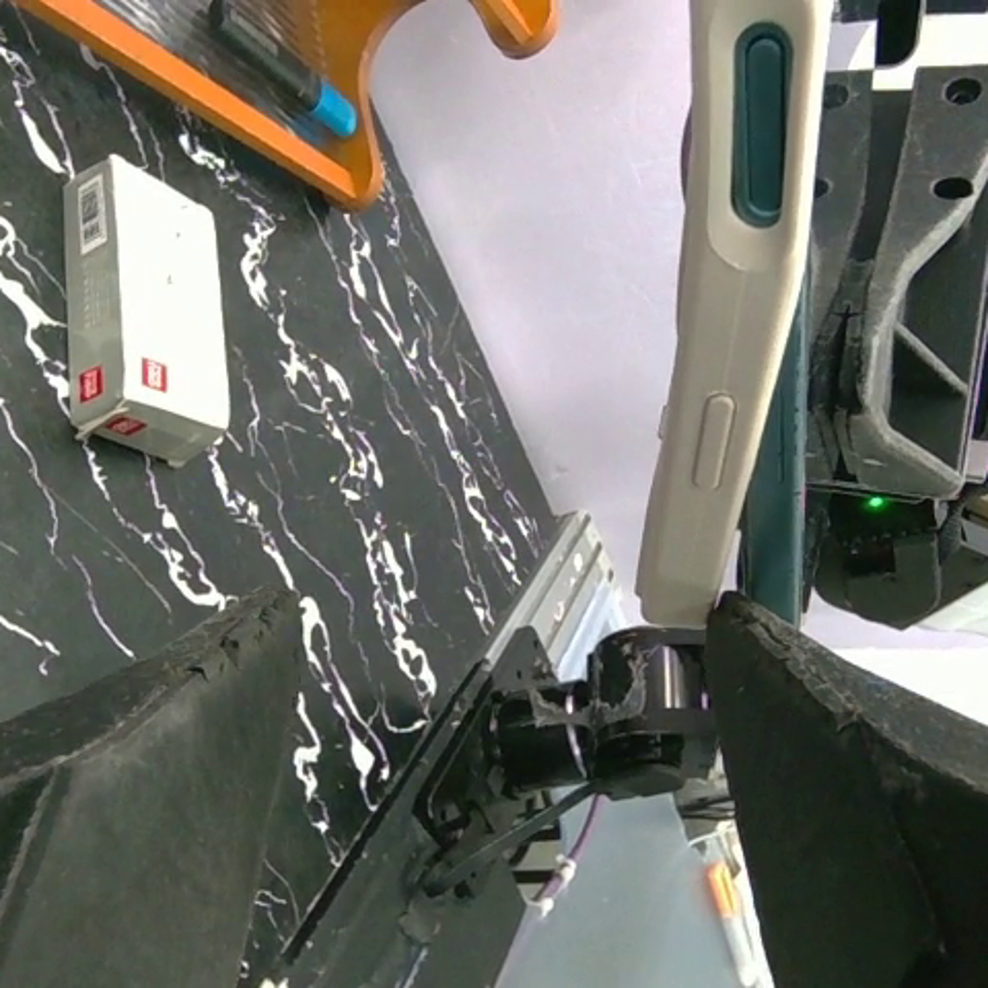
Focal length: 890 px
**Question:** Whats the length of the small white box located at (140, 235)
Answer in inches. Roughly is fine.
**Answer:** 5 in

